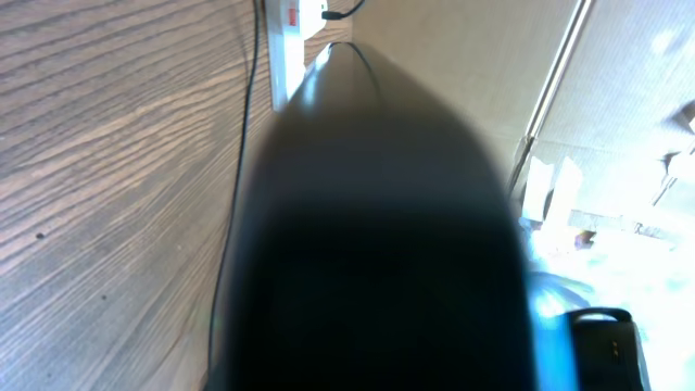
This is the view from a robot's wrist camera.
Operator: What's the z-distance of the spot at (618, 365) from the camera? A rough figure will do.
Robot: around 21 cm
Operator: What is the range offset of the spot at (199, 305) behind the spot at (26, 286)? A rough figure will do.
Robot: around 19 cm
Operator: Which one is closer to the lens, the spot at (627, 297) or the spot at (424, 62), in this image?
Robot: the spot at (424, 62)
